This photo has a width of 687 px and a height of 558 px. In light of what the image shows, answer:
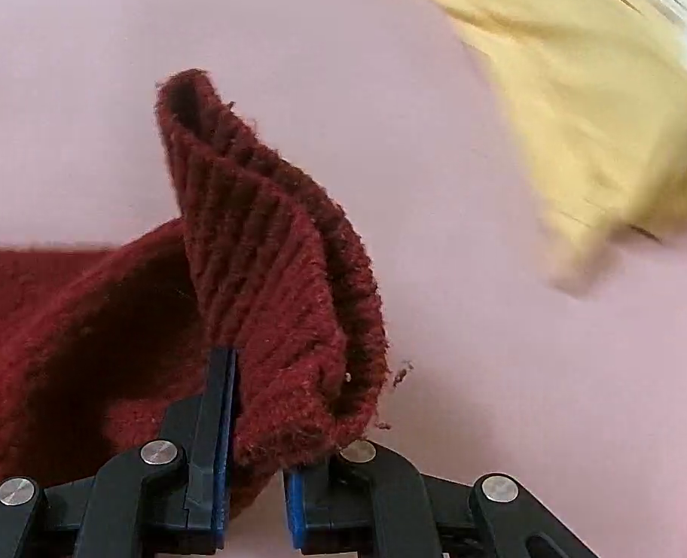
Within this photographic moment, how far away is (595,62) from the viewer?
0.869ft

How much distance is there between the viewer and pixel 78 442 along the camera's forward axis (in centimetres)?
11.0

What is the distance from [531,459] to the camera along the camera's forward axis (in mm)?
164

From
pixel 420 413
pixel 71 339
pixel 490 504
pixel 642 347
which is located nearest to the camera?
pixel 490 504

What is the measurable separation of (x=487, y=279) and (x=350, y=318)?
0.13 meters

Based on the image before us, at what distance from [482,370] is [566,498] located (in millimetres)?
69

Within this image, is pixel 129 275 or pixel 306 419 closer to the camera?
pixel 306 419

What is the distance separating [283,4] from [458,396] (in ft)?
0.91

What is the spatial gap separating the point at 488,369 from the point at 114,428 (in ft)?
0.45

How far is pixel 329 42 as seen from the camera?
0.890ft

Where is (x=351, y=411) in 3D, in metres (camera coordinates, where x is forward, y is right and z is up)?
(0.083, 0.002, -0.024)

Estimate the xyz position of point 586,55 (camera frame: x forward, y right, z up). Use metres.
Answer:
(0.271, 0.183, 0.151)

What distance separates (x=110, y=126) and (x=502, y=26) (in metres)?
0.32

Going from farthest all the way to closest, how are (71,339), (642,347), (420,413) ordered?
(642,347)
(420,413)
(71,339)

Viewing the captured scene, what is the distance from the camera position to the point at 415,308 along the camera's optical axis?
181 mm

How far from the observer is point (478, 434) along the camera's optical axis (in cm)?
16.2

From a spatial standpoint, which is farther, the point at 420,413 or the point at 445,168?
the point at 445,168

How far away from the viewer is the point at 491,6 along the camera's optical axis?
33.9cm

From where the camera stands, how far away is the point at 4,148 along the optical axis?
0.510ft

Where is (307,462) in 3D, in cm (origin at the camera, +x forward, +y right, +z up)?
(7.9, -0.5, -3.3)

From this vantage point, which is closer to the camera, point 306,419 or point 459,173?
point 306,419

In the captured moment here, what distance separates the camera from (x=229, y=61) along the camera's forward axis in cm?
23.1

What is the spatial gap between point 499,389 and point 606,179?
6.55 inches
